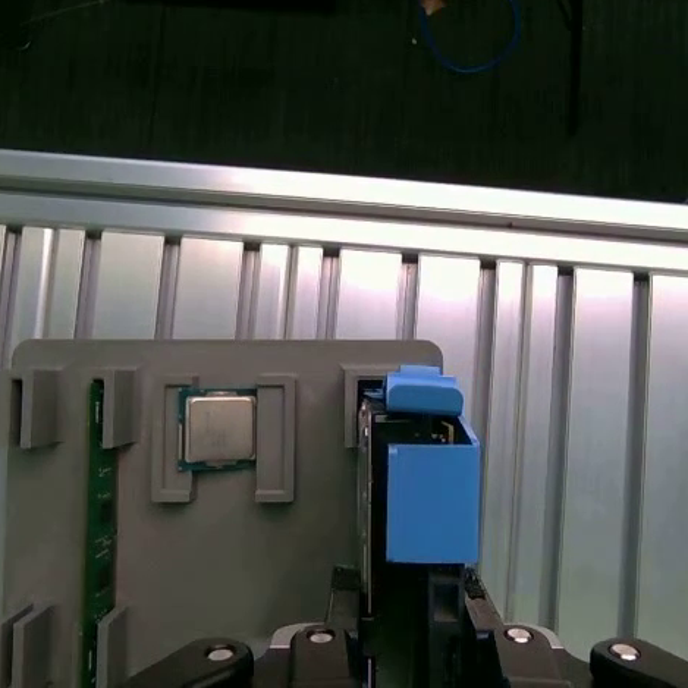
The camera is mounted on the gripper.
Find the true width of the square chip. 3.1 centimeters.
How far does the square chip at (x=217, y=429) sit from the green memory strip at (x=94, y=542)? 7.1 centimeters.
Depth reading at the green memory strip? 25.1 centimeters.
